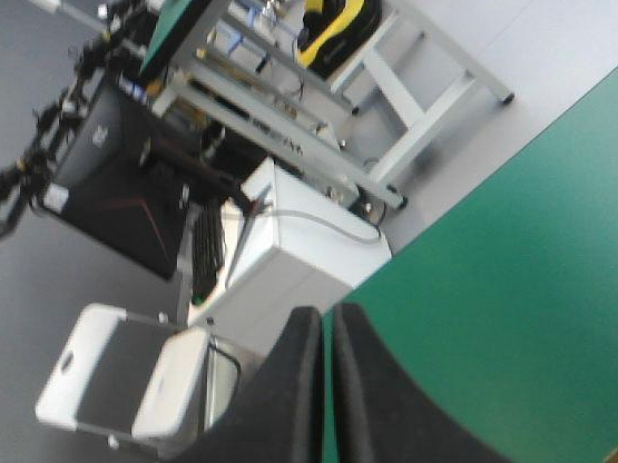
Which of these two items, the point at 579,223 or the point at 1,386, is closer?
the point at 579,223

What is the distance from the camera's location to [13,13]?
4.542 m

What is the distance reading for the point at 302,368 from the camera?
90mm

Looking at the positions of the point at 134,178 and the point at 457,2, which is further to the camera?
the point at 457,2

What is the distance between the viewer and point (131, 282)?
3.836 m

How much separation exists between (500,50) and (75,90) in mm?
1695

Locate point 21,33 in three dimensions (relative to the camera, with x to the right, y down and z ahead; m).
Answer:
(-2.316, -1.601, 4.462)

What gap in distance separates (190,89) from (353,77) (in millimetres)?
1406

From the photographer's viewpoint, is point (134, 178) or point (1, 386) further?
point (1, 386)

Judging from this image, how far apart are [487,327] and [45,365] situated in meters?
3.198

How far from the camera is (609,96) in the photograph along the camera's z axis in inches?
21.57

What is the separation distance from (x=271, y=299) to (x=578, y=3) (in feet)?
5.069

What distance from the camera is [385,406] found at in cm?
7.9

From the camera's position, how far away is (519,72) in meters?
2.071

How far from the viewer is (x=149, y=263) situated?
161.5 centimetres

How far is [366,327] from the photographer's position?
0.335 ft

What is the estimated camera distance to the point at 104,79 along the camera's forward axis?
2019mm

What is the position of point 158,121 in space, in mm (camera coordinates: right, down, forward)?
(-526, -385, 1928)

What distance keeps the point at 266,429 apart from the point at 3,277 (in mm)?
3731

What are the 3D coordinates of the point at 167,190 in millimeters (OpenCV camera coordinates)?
(-437, -127, 1712)

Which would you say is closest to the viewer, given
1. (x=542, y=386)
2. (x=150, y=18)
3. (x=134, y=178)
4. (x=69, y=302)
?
(x=542, y=386)

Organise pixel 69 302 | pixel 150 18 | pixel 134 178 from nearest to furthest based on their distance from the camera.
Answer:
pixel 134 178 → pixel 150 18 → pixel 69 302

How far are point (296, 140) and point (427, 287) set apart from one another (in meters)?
1.606
